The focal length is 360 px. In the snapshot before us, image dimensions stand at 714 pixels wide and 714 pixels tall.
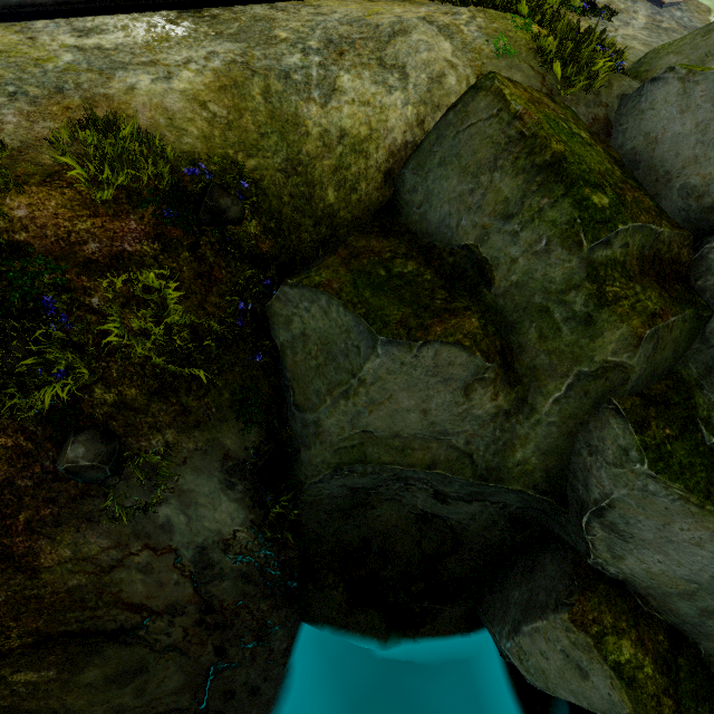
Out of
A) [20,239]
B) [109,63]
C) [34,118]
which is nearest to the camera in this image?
[20,239]

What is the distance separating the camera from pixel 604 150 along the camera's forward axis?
5.25 meters

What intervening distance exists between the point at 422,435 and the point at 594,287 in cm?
294

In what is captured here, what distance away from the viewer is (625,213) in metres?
4.24

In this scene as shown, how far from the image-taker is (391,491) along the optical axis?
703 cm

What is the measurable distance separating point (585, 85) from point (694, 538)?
7.01 metres

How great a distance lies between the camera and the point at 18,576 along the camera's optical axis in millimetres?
4109

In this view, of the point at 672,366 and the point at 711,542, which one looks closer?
the point at 711,542

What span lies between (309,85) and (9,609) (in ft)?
27.0

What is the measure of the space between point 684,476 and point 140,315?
255 inches

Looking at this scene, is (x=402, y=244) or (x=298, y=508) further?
(x=298, y=508)

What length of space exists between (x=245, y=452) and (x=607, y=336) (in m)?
5.32

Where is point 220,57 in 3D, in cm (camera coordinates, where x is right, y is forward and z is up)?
(-219, 572, 480)

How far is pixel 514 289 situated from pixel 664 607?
5081 millimetres

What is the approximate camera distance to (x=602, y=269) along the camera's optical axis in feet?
14.0

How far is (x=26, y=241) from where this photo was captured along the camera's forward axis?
154 inches

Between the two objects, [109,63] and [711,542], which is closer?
[711,542]

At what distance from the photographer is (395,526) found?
25.2 feet

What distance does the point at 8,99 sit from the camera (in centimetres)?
452

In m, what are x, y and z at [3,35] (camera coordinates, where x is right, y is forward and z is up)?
(-5.30, 5.36, 4.84)

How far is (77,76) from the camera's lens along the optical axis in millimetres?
4957

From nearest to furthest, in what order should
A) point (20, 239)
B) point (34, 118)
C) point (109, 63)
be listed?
point (20, 239) → point (34, 118) → point (109, 63)

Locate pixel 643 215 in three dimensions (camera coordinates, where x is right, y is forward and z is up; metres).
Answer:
(3.50, 4.37, 1.73)
